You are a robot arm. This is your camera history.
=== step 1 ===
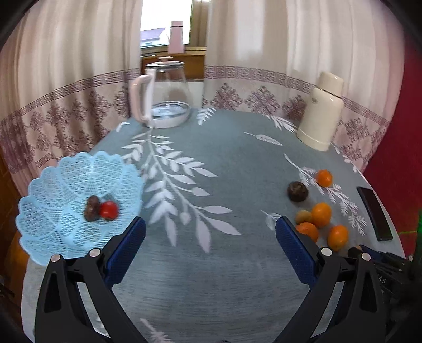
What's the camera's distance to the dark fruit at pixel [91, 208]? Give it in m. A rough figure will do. It's about 0.17 m away.
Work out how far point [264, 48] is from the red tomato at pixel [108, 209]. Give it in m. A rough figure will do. Best guess: 0.69 m.
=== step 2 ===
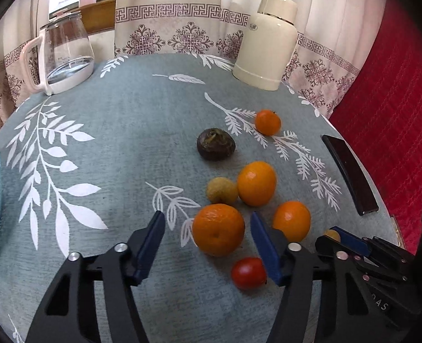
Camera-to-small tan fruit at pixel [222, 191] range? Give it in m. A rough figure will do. I'd say 0.14 m.
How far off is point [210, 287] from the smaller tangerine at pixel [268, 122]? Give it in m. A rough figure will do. It's about 0.21 m.
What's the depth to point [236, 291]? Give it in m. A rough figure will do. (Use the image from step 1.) Looks like 0.14 m.
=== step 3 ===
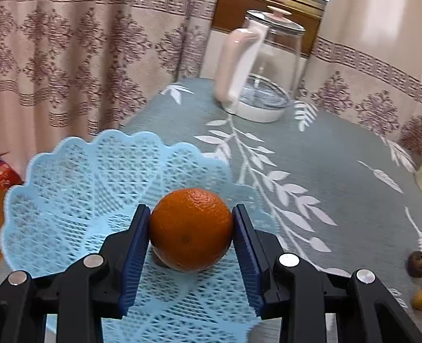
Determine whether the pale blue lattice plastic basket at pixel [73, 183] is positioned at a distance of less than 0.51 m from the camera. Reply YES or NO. YES
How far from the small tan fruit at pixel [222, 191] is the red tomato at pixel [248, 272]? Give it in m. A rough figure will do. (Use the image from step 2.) 0.07 m
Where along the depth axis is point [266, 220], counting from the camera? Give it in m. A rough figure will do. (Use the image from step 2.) Estimated at 0.15 m.
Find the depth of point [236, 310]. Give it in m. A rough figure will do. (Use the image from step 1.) It's roughly 0.13 m from the lens.
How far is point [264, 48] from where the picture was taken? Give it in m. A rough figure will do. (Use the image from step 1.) I'd estimate 0.46 m.
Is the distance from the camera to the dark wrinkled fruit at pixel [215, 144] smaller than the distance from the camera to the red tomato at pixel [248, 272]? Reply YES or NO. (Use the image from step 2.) NO
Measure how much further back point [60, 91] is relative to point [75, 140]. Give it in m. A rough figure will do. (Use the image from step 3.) Just about 0.46 m.
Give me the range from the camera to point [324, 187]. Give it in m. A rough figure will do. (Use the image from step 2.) Close to 0.19 m.
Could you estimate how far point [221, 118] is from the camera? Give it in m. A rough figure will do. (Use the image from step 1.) Maybe 0.51 m.
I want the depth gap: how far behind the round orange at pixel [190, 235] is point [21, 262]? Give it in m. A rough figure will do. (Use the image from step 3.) 0.02 m.
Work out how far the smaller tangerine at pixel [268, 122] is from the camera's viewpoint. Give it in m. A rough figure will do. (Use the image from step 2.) I'd estimate 0.22 m.
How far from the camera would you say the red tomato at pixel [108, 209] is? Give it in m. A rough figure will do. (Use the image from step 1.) About 0.19 m from the camera.
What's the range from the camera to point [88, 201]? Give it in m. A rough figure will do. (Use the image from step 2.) Close to 0.13 m.
